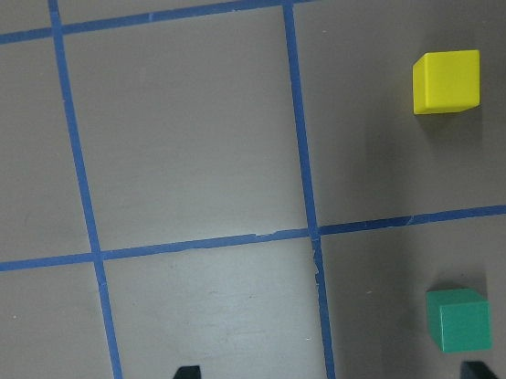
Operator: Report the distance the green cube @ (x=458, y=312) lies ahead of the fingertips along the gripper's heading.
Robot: Roughly 0.25 m.
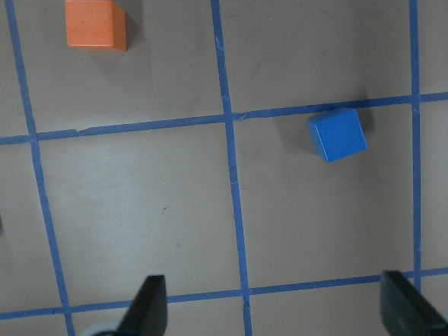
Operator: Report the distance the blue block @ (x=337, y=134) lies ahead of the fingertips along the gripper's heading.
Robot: Roughly 0.25 m.
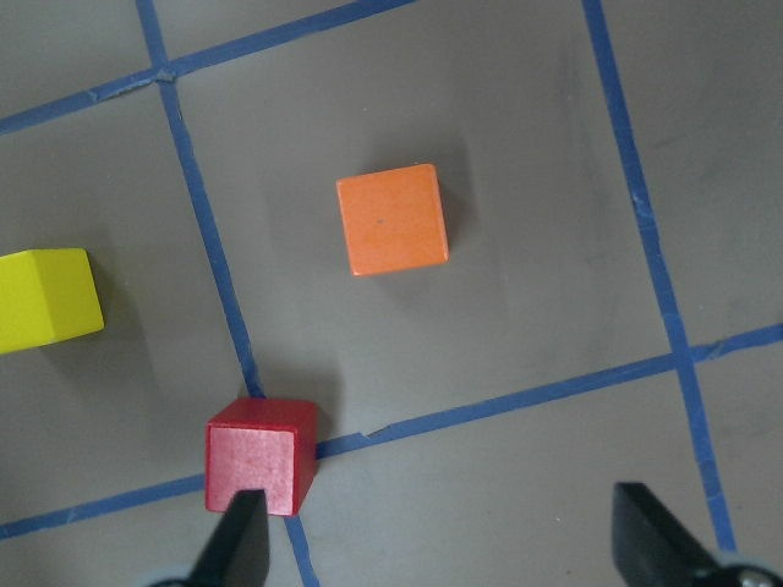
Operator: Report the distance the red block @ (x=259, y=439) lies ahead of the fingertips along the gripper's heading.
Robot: Roughly 0.13 m.
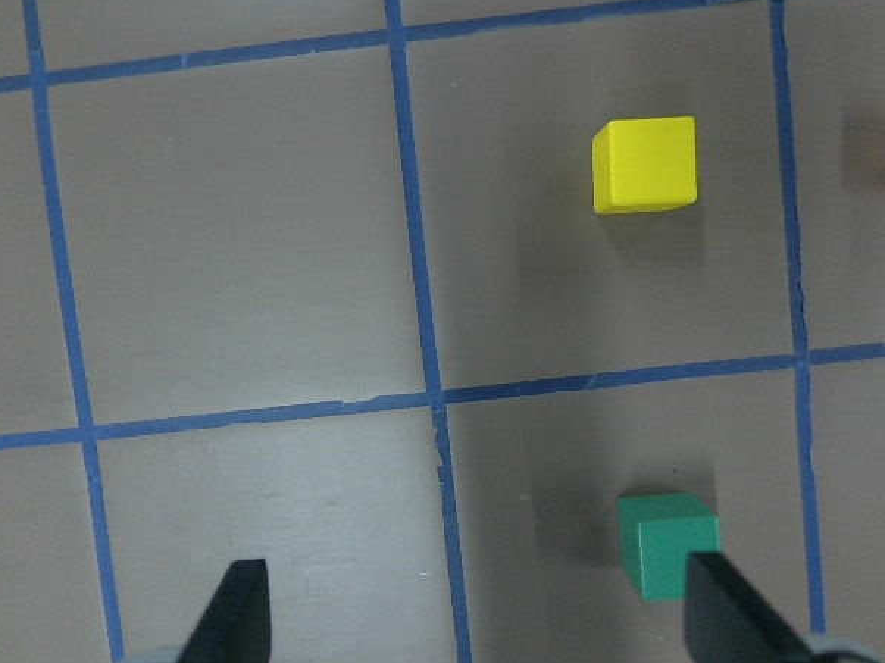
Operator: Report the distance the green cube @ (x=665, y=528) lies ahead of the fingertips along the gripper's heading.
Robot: Roughly 0.24 m.
